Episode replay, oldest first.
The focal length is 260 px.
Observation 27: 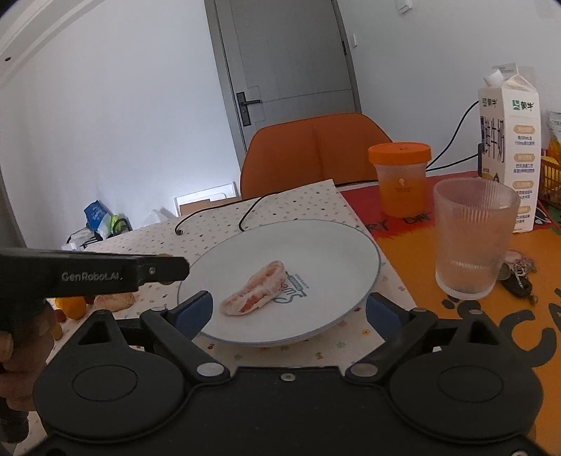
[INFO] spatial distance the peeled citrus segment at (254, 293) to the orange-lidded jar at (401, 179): 0.265 metres
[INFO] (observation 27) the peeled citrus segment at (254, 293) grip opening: 0.029 metres
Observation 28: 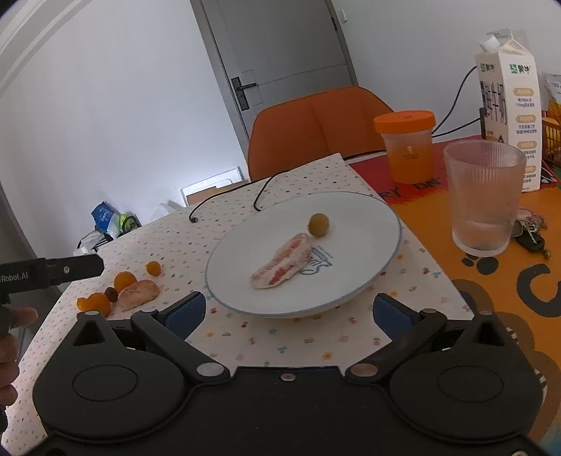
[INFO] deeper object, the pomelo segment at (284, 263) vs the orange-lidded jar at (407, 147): the orange-lidded jar
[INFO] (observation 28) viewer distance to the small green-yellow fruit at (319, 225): 0.314 metres
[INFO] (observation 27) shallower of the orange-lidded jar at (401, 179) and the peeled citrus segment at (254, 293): the peeled citrus segment
